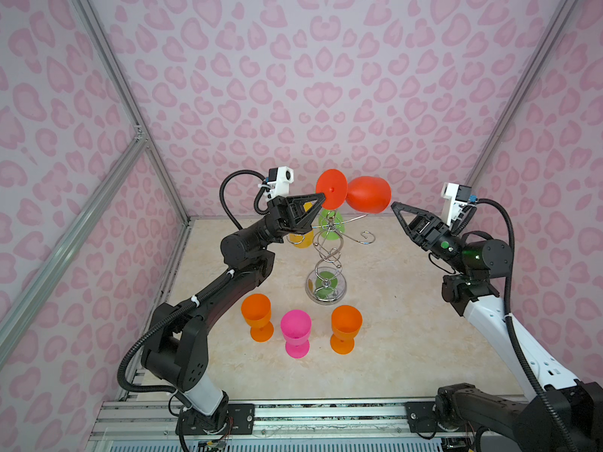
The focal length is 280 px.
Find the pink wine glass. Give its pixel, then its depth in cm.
(297, 323), 77.4 cm
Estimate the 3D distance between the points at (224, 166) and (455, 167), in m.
0.880
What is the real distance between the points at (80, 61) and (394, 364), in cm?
117.4
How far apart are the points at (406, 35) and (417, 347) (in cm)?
90.4
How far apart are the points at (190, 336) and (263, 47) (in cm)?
77.7
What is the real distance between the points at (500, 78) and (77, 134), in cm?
118.0
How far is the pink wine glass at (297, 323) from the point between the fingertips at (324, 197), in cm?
39.3
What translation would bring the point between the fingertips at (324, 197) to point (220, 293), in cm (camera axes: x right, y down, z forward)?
-19.5, 18.1, -2.0
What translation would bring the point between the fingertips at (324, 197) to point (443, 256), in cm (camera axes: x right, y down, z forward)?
24.8, 11.6, 4.2
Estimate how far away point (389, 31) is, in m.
0.765
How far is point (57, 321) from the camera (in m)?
0.651
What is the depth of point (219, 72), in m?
0.832
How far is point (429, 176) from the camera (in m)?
1.115
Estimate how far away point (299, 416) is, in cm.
76.5
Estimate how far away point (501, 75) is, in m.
0.835
